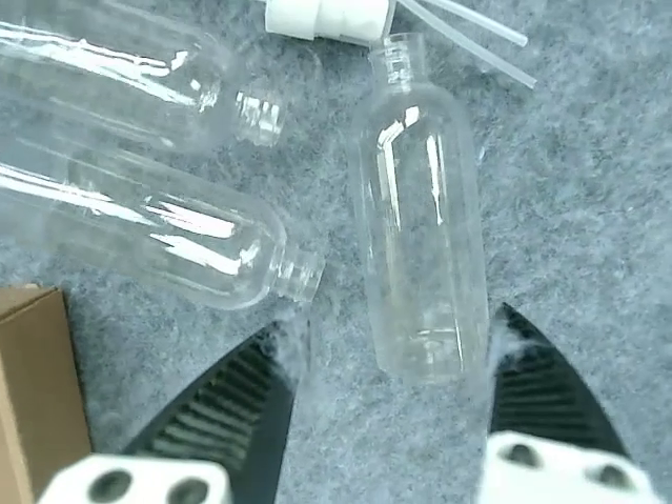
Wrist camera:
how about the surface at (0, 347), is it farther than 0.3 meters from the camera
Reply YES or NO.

NO

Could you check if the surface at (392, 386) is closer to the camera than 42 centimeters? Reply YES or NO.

YES

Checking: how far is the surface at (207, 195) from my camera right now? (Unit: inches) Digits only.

7.3

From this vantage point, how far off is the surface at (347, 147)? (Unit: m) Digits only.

0.179

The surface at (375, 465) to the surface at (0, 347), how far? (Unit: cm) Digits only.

15.5

